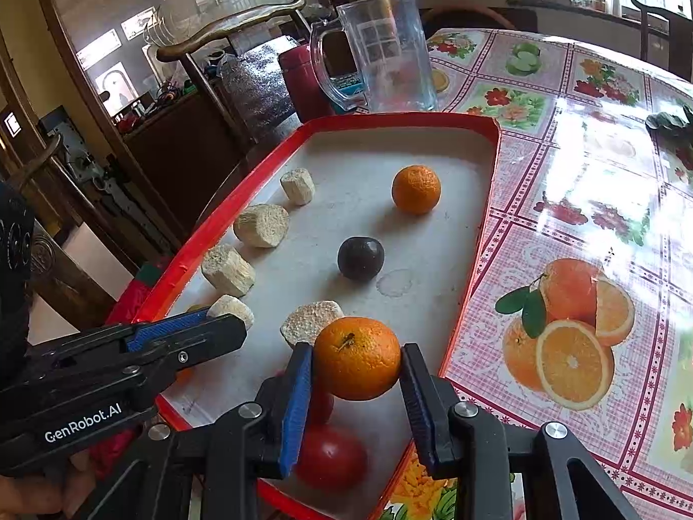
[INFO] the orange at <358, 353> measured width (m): 0.032
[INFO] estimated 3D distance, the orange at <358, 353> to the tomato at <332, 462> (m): 0.044
